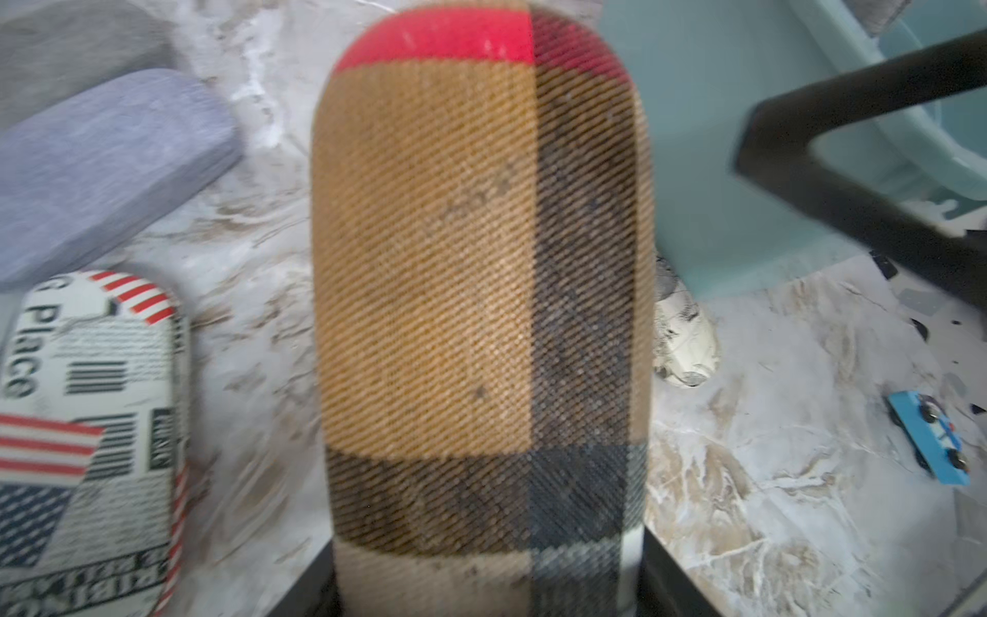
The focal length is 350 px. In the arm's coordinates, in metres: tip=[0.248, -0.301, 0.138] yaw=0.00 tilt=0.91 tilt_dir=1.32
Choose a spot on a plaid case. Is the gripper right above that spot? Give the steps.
Plaid case: at (481, 268)
Going straight down, the gripper lands at: (424, 496)
Error right in the image ≈ -0.019 m (measured in the arm's xy plane; from this camera angle, the point appears right of the landing spot)
Error up in the image ≈ 0.038 m
Image right, in the arm's axes = (cos(yaw), sin(yaw)) = (cos(0.00), sin(0.00)) = (1.000, 0.000)
Image up, in the arm's axes = (-sin(yaw), cos(yaw)) = (0.000, 1.000)
Move = error right * image right + error up * image up = -0.019 * (1.000, 0.000) + 0.038 * (0.000, 1.000) = (-0.019, 0.038) m
New position = tip + move = (0.248, -0.301) + (-0.019, 0.038) = (0.229, -0.263) m
Length of the move = sqrt((-0.019)^2 + 0.038^2) = 0.042 m
Lined up (within 0.02 m)? 0.042 >= 0.02, so no
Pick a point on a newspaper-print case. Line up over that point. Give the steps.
Newspaper-print case: at (90, 427)
Going straight down, the gripper lands at: (424, 496)
Error right in the image ≈ -0.153 m
Error up in the image ≈ 0.030 m
Image right, in the arm's axes = (cos(yaw), sin(yaw)) = (cos(0.00), sin(0.00)) = (1.000, 0.000)
Image up, in the arm's axes = (-sin(yaw), cos(yaw)) = (0.000, 1.000)
Move = error right * image right + error up * image up = -0.153 * (1.000, 0.000) + 0.030 * (0.000, 1.000) = (-0.153, 0.030) m
New position = tip + move = (0.248, -0.301) + (-0.153, 0.030) = (0.095, -0.271) m
Length of the move = sqrt((-0.153)^2 + 0.030^2) = 0.156 m
Lined up to begin with (within 0.02 m)? 0.156 >= 0.02, so no
